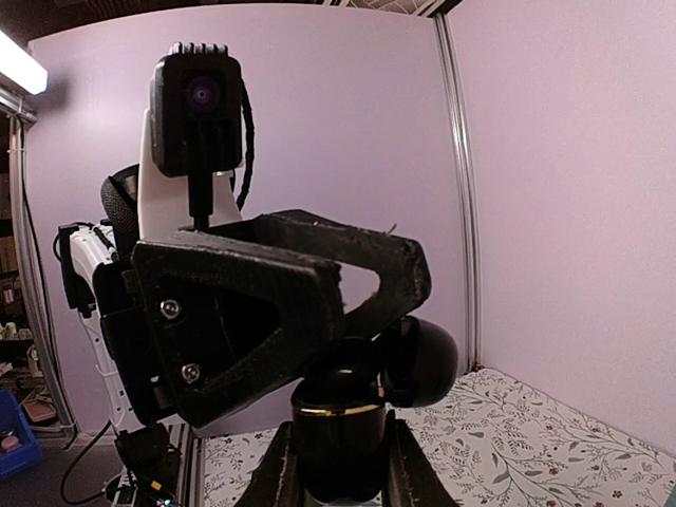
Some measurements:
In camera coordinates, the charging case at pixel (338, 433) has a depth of 7.1 cm.
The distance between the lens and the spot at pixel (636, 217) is 44.0 cm.
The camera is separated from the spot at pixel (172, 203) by 13.8 cm.
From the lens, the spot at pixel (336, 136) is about 75.8 cm away.
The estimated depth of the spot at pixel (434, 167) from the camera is 83.7 cm.
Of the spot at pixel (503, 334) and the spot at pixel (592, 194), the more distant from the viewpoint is the spot at pixel (503, 334).
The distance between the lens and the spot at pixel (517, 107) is 65.8 cm.
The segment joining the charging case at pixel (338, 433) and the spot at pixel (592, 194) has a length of 65.1 cm.
